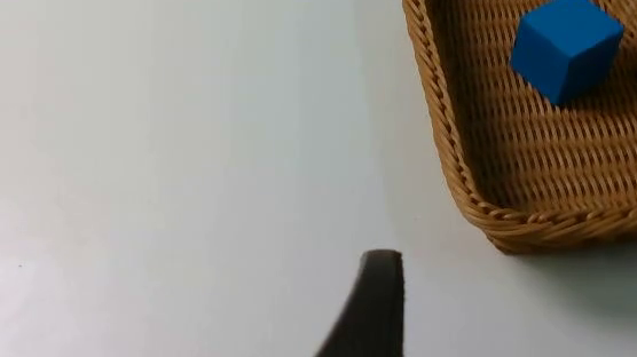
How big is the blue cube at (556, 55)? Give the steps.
Physical size ≈ 7.1 cm
Edges: (531, 84), (599, 7)
Apparent size = √((599 - 531)² + (84 - 7)²) = 103 px
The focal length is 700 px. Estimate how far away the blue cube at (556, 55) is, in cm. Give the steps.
Distance = focal length · physical size / apparent size = 700 · 7.1 / 103 = 48.3 cm
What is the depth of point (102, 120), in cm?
51.1
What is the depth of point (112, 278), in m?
0.430
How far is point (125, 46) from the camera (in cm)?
56.1
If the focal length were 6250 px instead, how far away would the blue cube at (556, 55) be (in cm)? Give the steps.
Distance = focal length · physical size / apparent size = 6250 · 7.1 / 103 = 430.8 cm
